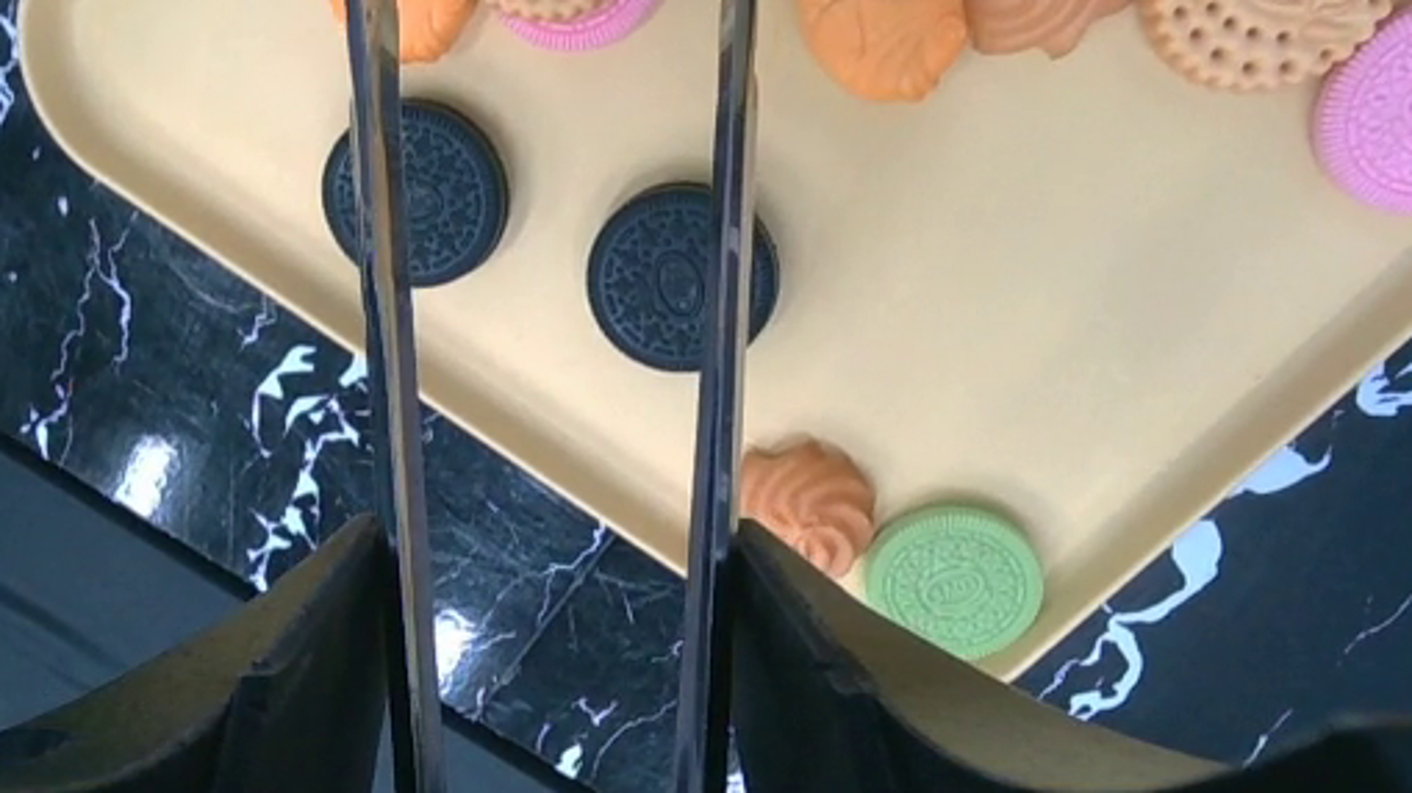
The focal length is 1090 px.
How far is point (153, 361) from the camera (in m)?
0.315
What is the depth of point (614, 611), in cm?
31.9
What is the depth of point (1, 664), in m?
0.371
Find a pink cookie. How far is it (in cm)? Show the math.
Location: (1377, 120)
Endpoints: (1377, 34), (1377, 206)
Apparent size = 206 − 34 = 172 px
Real size ≈ 3.5 cm
Distance from the camera = focal length × real size / apparent size = 1090 × 3.5 / 172 = 22.2 cm
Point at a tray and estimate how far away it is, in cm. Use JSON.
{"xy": [1083, 284], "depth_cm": 25.3}
